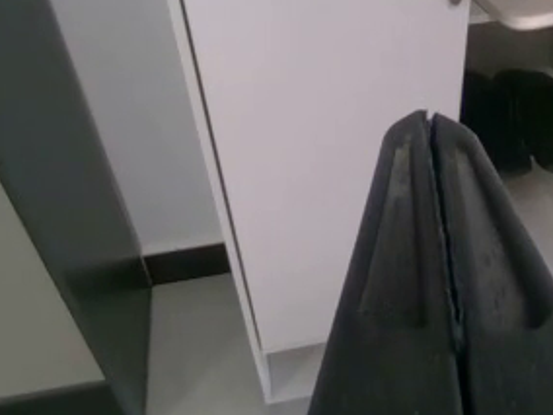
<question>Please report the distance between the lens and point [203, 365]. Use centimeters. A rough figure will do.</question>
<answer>Its depth is about 103cm.</answer>
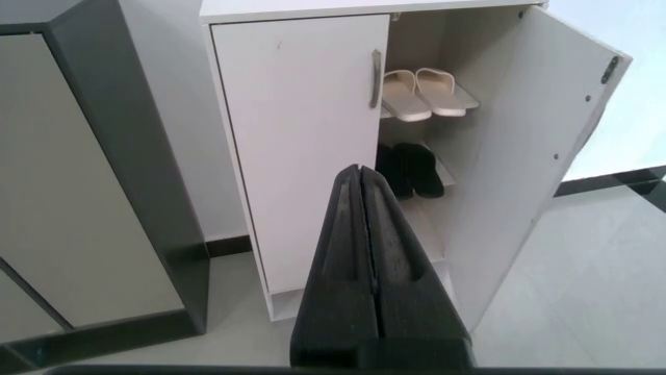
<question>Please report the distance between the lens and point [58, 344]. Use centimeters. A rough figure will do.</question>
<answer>Its depth is about 85cm.</answer>
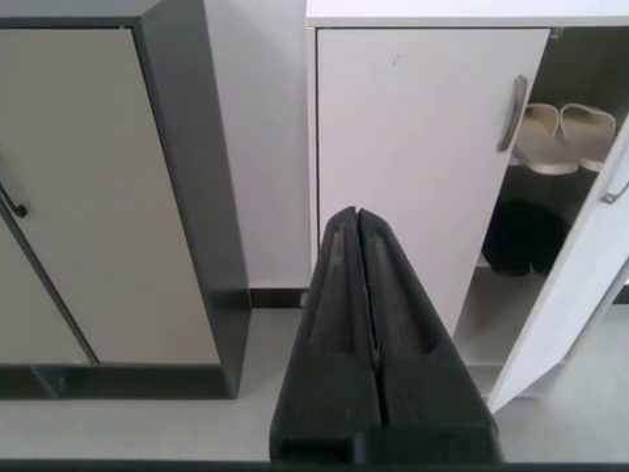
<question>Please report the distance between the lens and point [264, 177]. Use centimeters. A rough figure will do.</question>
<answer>Its depth is about 88cm.</answer>
